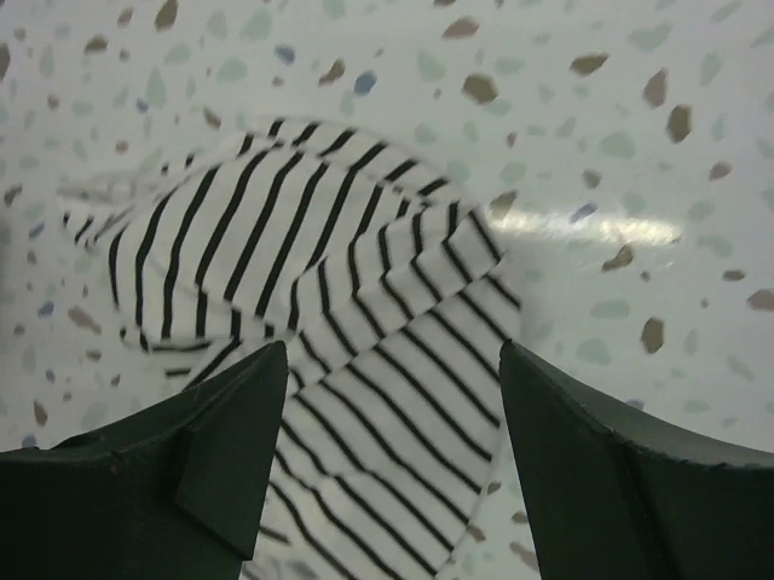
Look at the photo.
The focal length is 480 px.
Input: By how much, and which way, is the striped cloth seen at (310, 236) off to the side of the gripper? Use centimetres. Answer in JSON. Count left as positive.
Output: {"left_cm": 4.9}
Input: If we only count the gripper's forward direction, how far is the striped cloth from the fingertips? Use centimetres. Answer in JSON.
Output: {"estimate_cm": 12.4}
